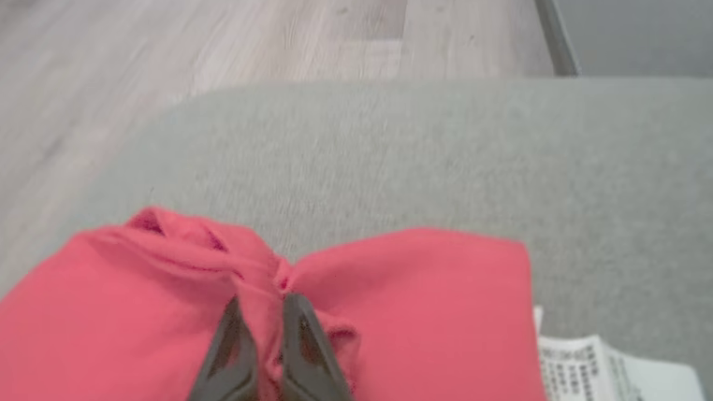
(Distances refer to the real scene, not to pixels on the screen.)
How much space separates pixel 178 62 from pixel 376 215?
1019 mm

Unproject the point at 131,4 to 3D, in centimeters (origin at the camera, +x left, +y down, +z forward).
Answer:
(64.3, -57.0, 130.9)

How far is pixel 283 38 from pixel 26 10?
2.964 ft

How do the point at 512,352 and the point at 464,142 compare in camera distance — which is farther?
the point at 464,142

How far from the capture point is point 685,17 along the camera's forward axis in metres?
0.51

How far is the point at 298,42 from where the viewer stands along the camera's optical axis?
43.21 inches

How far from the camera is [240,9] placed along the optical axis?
4.069ft

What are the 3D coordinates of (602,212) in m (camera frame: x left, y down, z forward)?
(-0.091, 0.006, 0.192)

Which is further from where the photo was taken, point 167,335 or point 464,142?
point 464,142

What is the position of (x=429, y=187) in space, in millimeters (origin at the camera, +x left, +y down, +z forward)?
(-30, -5, 206)

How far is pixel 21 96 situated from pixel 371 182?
1139 millimetres

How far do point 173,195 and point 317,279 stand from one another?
127mm

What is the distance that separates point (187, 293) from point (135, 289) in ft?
0.05

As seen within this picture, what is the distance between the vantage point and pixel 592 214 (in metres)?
0.19

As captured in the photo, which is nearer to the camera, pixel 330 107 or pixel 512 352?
pixel 512 352

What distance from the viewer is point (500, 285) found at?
0.13 m

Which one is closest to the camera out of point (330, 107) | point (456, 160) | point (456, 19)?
point (456, 160)

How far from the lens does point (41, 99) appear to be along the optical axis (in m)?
0.98

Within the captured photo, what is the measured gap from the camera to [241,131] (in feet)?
0.83

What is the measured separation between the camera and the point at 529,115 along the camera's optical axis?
0.24 meters

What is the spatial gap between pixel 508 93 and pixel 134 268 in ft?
0.70

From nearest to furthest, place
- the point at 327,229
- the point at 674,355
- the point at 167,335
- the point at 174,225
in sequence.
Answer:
1. the point at 167,335
2. the point at 174,225
3. the point at 674,355
4. the point at 327,229

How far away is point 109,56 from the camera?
1105 millimetres
